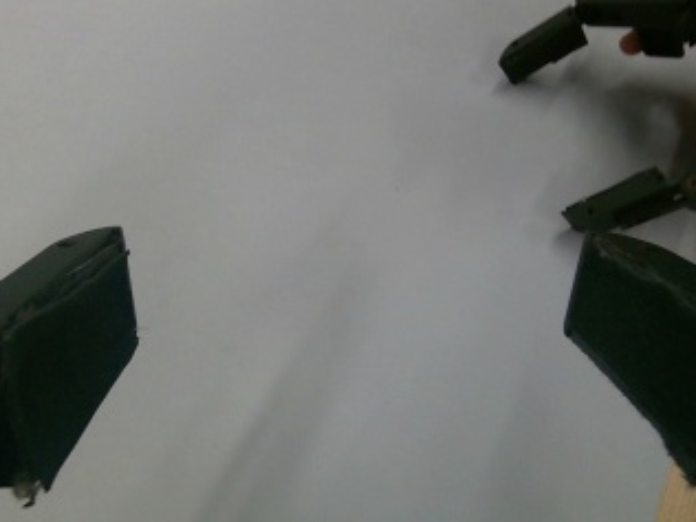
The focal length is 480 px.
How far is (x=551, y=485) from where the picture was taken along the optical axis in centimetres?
18.3

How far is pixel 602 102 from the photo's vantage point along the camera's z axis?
0.907 feet

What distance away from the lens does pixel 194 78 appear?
252 millimetres

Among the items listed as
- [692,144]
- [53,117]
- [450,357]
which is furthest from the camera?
[692,144]

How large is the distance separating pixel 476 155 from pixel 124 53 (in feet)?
0.648

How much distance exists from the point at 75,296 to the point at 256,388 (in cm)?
12.1

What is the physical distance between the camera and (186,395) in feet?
0.592

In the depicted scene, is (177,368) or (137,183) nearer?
(177,368)

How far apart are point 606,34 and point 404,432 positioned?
0.907 feet

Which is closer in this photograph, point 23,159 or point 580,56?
point 23,159

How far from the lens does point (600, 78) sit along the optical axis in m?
0.285

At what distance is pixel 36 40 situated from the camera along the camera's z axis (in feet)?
0.827

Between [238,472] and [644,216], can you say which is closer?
[238,472]

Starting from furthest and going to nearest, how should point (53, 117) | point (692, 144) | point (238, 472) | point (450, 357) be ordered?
point (692, 144), point (53, 117), point (450, 357), point (238, 472)

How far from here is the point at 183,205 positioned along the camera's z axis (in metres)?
0.217

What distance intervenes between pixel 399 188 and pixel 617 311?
15.7 centimetres

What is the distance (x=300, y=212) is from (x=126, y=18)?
16.3 cm

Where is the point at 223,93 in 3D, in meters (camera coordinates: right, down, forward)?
(-0.066, -0.089, 0.249)

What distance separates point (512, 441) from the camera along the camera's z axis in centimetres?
18.8

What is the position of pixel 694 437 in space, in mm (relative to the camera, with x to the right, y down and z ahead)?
(50, 25, 71)

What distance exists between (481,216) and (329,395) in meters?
0.112

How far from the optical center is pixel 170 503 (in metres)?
0.164

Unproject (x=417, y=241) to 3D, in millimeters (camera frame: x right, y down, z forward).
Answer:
(32, -9, 223)
